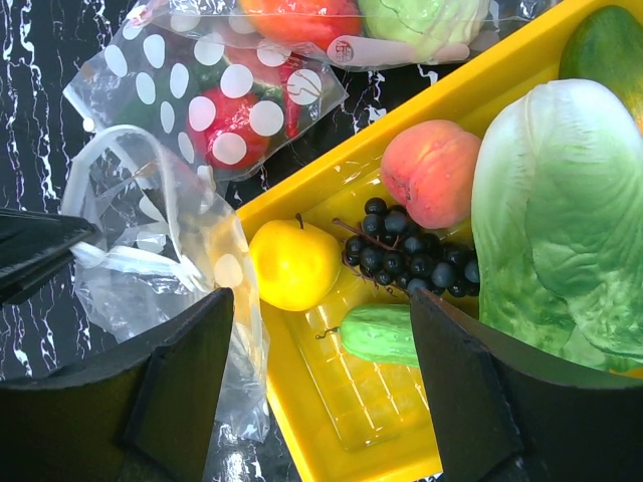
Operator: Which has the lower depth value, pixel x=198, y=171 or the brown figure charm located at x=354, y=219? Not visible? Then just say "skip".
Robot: skip
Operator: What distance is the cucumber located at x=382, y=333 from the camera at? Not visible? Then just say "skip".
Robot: 300 mm
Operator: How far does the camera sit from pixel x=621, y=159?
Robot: 202 mm
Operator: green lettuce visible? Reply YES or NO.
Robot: YES
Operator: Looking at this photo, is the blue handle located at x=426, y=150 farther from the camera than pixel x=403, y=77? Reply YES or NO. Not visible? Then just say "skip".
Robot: skip
